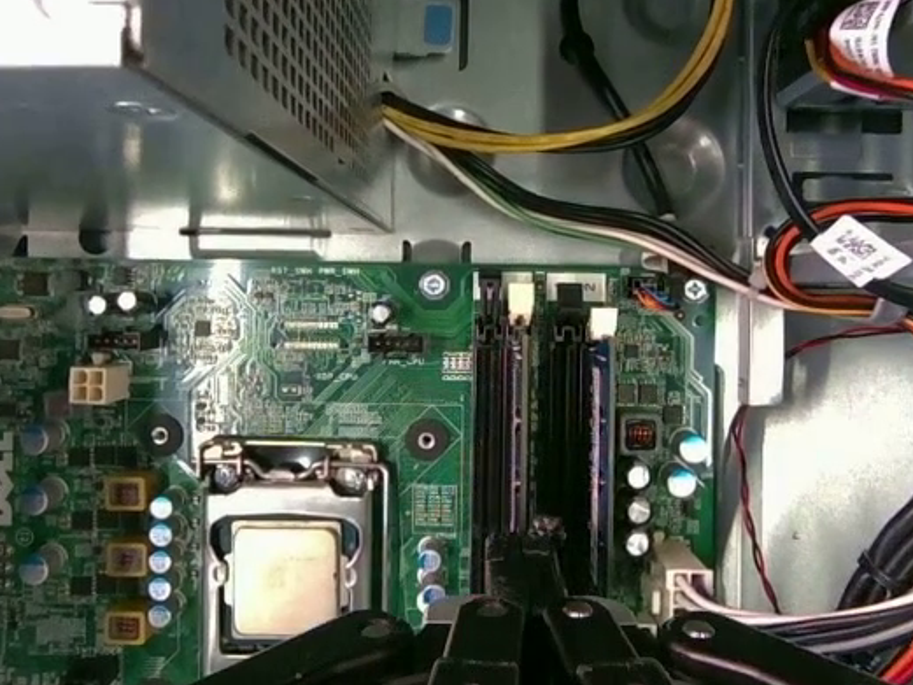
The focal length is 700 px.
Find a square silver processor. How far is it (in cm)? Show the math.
Pixel: (283, 587)
Edge pixels: (228, 579), (342, 579)
Span in pixels = 342 - 228 = 114 px
True span ≈ 3.1 cm
Depth = focal length * true span / span in pixels = 700 * 3.1 / 114 = 19.0 cm
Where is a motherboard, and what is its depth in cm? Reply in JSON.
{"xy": [193, 459], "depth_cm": 19.3}
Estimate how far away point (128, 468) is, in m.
0.193
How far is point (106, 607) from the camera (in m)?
0.192
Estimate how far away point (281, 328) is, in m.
0.195
